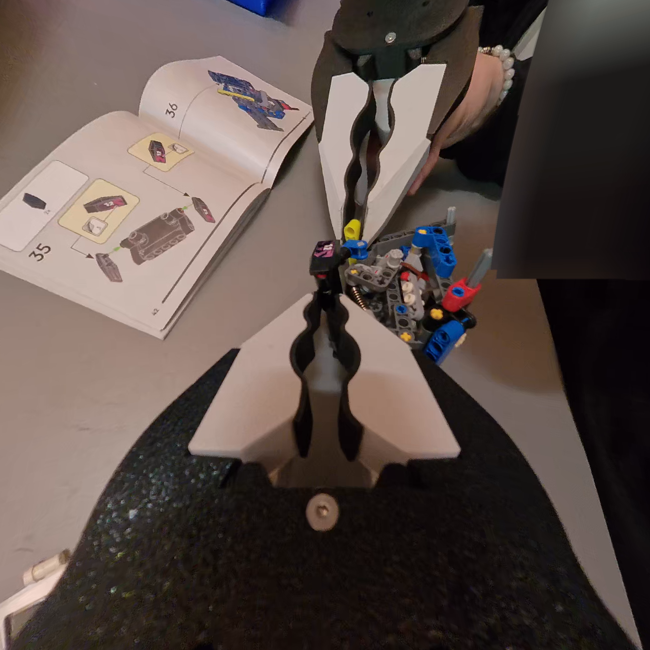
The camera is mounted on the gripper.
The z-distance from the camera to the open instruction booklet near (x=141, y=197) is 161 mm.
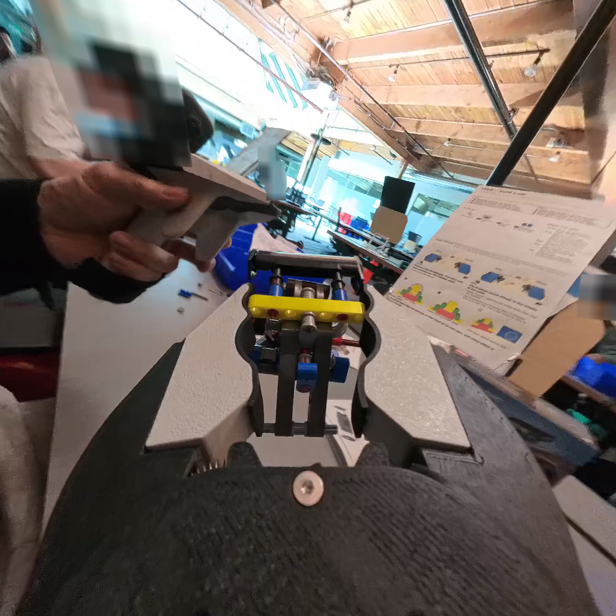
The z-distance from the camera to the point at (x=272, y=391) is 391 mm.
